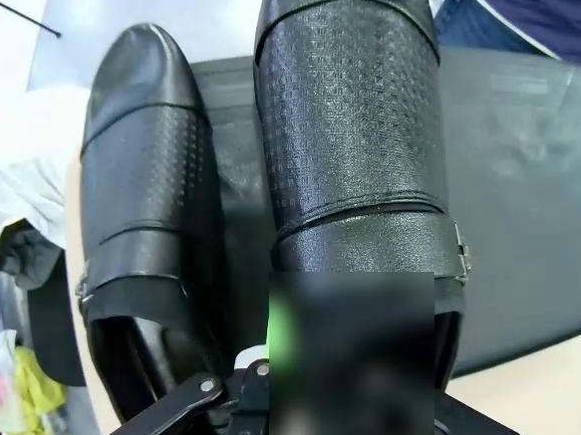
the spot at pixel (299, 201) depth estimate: 11.2 centimeters
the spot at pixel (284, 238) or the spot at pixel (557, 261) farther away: The spot at pixel (557, 261)
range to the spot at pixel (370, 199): 10.4 centimeters
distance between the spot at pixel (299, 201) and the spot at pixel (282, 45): 5.7 centimeters
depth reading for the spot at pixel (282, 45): 11.9 centimeters
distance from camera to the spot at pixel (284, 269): 11.1 centimeters
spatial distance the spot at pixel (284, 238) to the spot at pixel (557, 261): 26.2 centimeters
